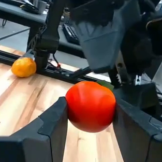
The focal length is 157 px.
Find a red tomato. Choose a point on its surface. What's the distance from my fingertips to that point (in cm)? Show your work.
Where the fingertips would meet: pixel (90, 103), depth ≈ 11.0 cm
Red tomato: pixel (92, 97), depth ≈ 9.1 cm
Ahead = object depth - fingertip depth = 9.1 - 11.0 = -1.9 cm
Right of the fingertips ≈ -0.1 cm
Down from the fingertips ≈ -0.7 cm
Straight-line distance = sqrt(ahead^2 + right^2 + down^2) = sqrt((-1.9)^2 + (-0.1)^2 + (-0.7)^2) = 2.0 cm
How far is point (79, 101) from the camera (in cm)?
9.2
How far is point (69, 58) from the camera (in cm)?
97.1
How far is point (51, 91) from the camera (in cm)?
51.8
